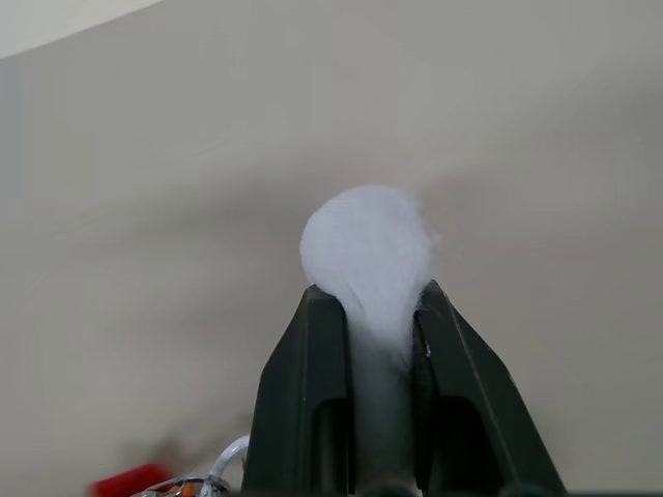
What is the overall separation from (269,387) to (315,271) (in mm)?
25

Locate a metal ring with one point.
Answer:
[223,467]

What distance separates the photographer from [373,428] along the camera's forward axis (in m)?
0.067

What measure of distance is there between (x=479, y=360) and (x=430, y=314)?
1.1 centimetres

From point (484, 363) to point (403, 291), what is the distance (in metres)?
0.018

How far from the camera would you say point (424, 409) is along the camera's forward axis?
0.062m

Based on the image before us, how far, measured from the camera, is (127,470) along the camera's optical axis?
0.440ft

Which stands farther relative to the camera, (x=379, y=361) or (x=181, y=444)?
(x=181, y=444)

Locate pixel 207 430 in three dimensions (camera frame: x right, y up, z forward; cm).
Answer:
(-3.8, -5.8, 12.9)

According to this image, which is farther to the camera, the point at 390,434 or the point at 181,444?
the point at 181,444

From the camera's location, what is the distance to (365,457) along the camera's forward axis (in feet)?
0.219

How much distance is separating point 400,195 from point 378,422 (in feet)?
0.142

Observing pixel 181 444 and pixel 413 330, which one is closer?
pixel 413 330

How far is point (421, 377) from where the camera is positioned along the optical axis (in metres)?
0.063

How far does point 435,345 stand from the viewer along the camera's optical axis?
63 millimetres

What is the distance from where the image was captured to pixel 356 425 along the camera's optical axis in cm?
6.8

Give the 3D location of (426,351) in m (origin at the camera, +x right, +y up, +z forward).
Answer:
(0.015, -0.016, 0.063)

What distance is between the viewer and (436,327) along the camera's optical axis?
66 millimetres
